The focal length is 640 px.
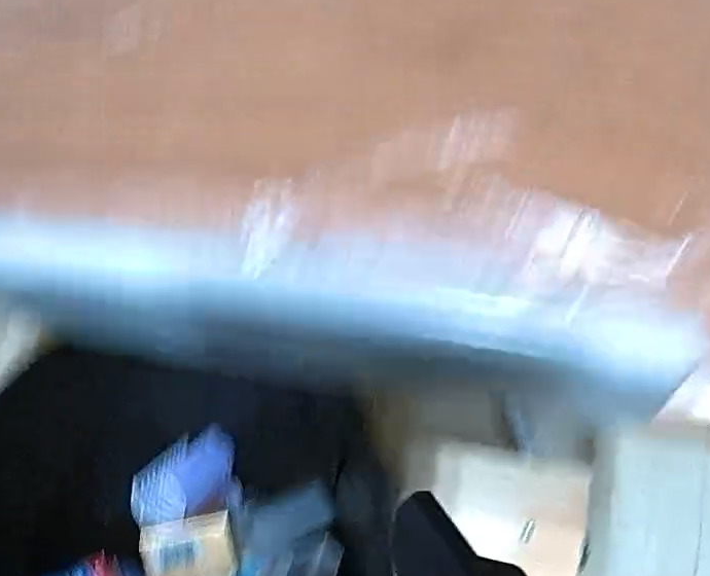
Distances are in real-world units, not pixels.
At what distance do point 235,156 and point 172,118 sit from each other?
0.031 meters

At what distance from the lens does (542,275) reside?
0.527ft

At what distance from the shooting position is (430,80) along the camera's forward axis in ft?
0.657

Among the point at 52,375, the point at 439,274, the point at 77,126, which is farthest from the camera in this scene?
the point at 52,375

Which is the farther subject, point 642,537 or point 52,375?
point 642,537

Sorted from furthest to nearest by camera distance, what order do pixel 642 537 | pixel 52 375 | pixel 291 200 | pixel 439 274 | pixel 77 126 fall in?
pixel 642 537 > pixel 52 375 > pixel 77 126 > pixel 291 200 > pixel 439 274

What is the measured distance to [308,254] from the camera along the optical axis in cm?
14.5

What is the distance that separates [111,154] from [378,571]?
19.7 cm

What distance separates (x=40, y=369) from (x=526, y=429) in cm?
75.6

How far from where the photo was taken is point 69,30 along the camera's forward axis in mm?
236

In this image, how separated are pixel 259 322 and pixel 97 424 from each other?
264 mm

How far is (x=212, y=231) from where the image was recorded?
173 millimetres

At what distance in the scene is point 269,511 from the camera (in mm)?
407

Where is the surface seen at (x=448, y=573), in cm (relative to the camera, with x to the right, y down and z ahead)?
(1.7, 4.4, 9.3)

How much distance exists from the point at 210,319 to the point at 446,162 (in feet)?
0.267

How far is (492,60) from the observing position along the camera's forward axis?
0.672ft

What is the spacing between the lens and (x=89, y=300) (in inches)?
6.46

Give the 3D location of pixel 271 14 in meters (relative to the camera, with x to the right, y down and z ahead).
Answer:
(-0.027, -0.105, 0.226)

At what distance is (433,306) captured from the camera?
0.138 metres

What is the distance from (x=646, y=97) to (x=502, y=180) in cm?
7.1

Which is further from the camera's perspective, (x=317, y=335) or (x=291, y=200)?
(x=291, y=200)

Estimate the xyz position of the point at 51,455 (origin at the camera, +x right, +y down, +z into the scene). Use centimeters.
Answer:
(-18.3, 10.3, 34.6)
